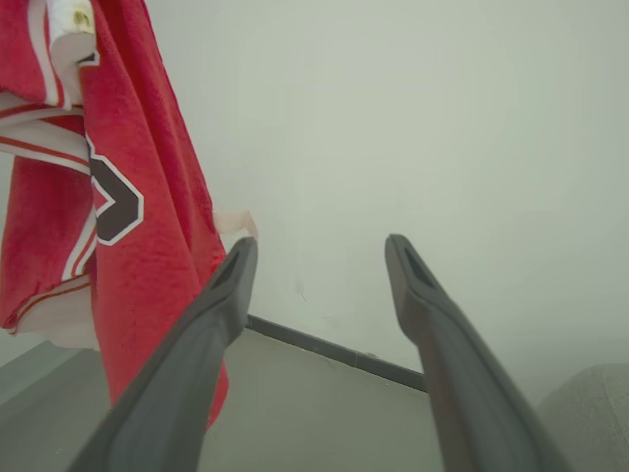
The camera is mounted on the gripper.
> How far does the dark baseboard seen at <336, 354> lie from the point of view of this shot?
[A] 10.4 in [B] 18.5 in [C] 33.0 in
[C]
> Please verify whether the lens is less than 10 in from the white wall seen at <474, 130>.
[A] No [B] Yes
[A]
> In this photo, does the spot at pixel <313, 160> lie less than 10 in from the point the shot was taken from?
[A] Yes [B] No
[B]
> Is the spot at pixel <364, 313> more distant from the camera than 20 in?
[A] Yes [B] No
[A]
> Tell me the distance from the viewpoint to the spot at pixel <508, 94>.
[A] 8.7 in [B] 20.7 in [C] 13.4 in [D] 5.6 in
[B]
> Depth reading at the spot at pixel <254, 153>?
[A] 29.5 in [B] 64.0 in
[A]
